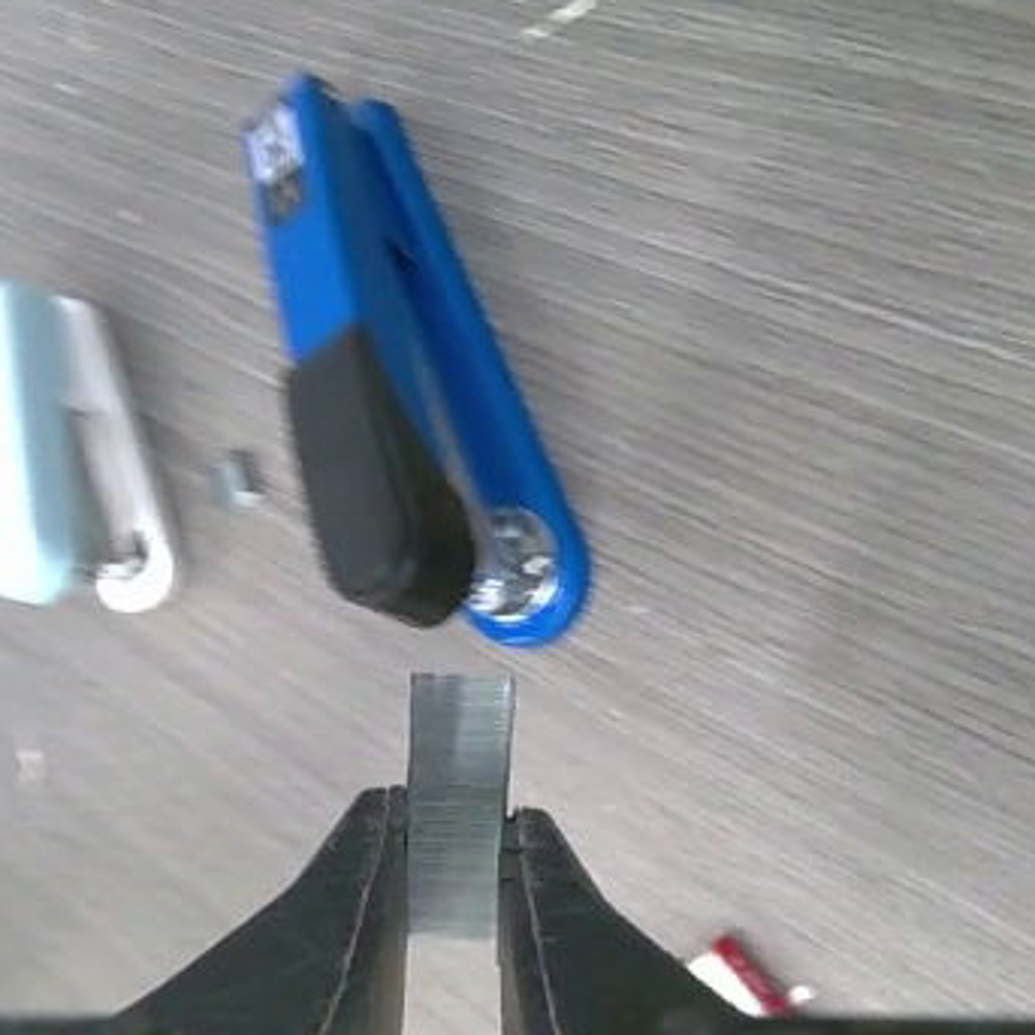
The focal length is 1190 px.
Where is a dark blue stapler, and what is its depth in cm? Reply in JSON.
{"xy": [442, 517], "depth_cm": 24.5}
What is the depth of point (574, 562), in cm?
28.4
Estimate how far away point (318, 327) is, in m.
0.266
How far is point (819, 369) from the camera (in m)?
0.256
